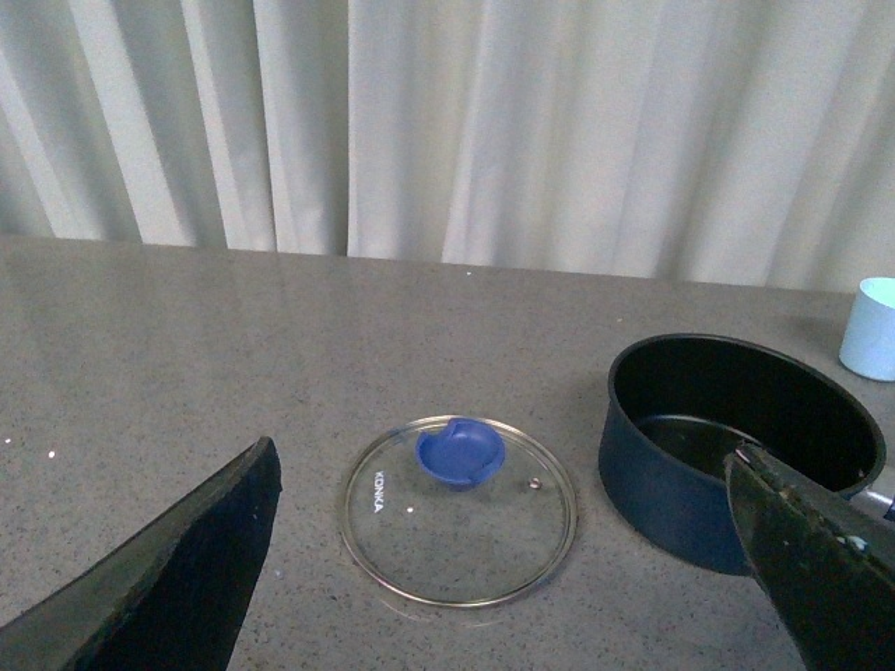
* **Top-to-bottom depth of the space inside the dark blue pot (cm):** 8.3 centimetres
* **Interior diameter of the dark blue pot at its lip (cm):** 15.2 centimetres
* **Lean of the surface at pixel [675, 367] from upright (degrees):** 1 deg
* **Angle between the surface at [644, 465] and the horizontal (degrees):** 84 deg
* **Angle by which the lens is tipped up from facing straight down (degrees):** 59 deg
